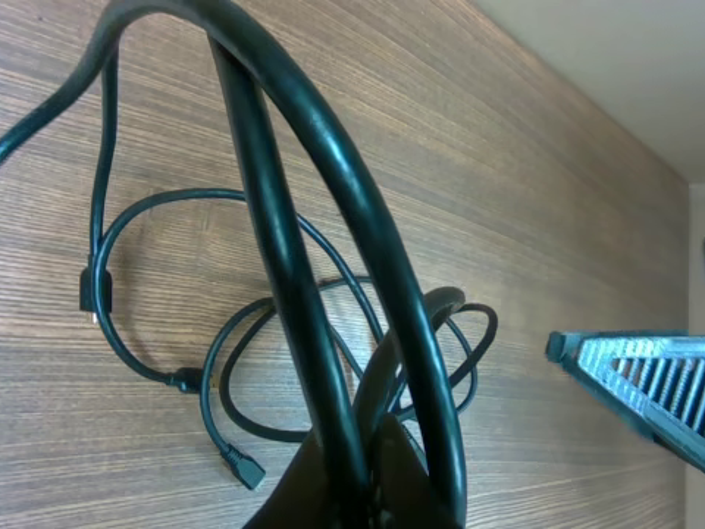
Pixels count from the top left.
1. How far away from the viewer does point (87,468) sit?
Close to 26.6 cm.
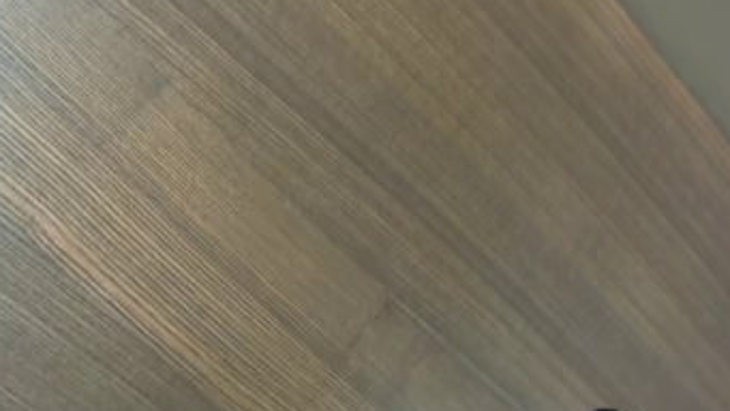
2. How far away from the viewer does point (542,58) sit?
Close to 47.2 cm.
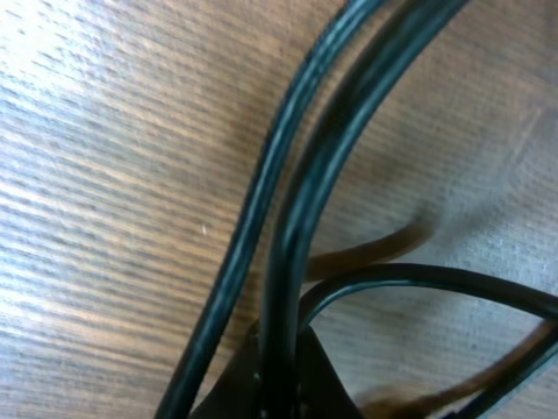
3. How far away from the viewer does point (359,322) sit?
Close to 10.6 cm.
